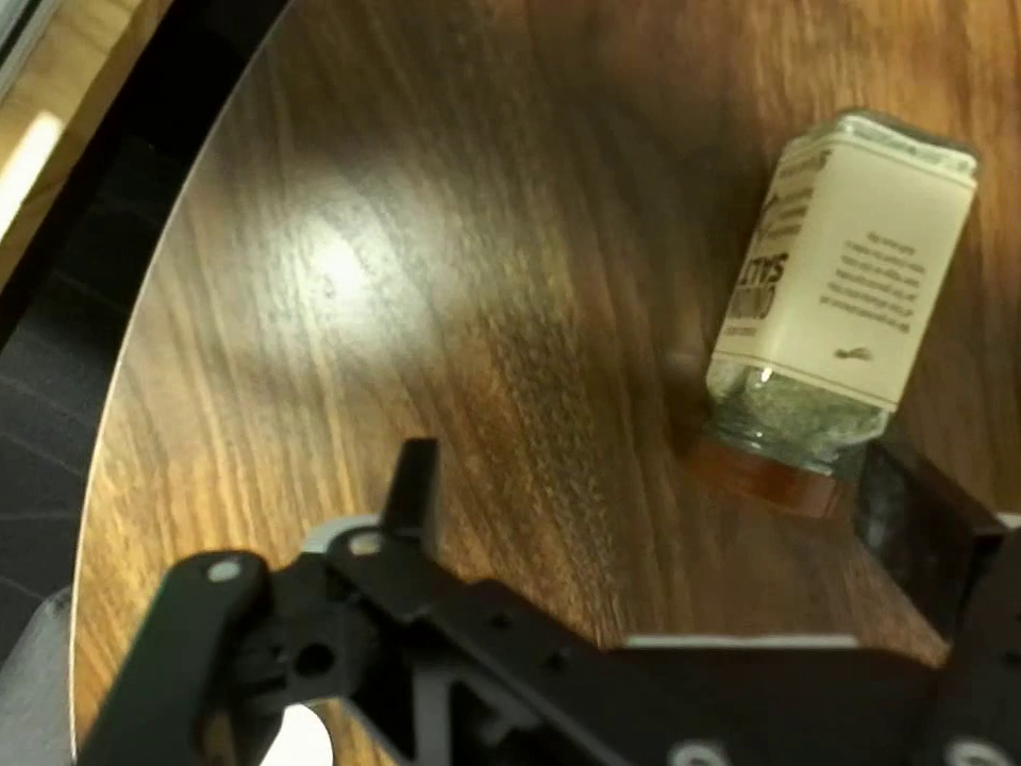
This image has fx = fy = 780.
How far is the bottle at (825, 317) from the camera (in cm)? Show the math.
True size ~ 9.3 cm
Opposite edges: (774, 460), (897, 121)
Apparent size = sqrt((897 - 774)**2 + (460 - 121)**2) = 361 px
Depth = focal length * true size / apparent size = 780 * 9.3 / 361 = 20.1 cm
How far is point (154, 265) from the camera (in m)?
0.233
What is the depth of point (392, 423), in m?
0.243
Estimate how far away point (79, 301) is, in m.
1.191
